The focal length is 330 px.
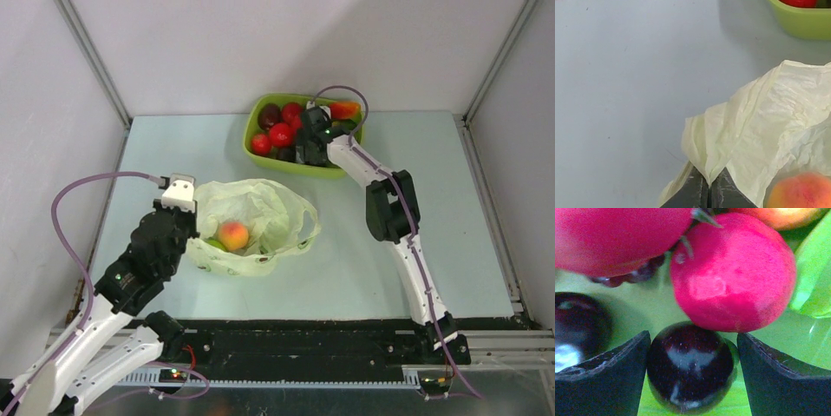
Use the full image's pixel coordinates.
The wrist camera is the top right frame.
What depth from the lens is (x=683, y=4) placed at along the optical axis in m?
0.594

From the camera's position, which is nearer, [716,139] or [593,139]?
[716,139]

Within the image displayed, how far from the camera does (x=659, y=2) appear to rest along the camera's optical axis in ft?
2.013

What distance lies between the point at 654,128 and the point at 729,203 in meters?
0.386

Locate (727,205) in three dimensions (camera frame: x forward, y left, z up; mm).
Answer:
(90, -10, -29)

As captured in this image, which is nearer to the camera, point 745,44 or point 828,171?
point 828,171

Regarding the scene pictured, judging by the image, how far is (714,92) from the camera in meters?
0.482

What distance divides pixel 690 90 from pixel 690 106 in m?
0.028

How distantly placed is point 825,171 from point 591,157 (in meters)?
0.318

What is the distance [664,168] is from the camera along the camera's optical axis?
1.434 ft

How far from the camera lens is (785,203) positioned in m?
0.305

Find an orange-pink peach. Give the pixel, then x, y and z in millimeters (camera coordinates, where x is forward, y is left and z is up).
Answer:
(807,200), at (298, -109, -92)

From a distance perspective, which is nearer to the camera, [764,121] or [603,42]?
[764,121]

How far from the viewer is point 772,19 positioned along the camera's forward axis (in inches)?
20.87

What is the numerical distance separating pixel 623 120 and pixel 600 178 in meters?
0.092

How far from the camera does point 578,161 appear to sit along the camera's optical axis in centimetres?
47.5

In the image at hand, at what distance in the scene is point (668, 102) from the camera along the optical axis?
0.492m

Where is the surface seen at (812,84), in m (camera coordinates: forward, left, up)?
(0.197, -0.074, 0.012)
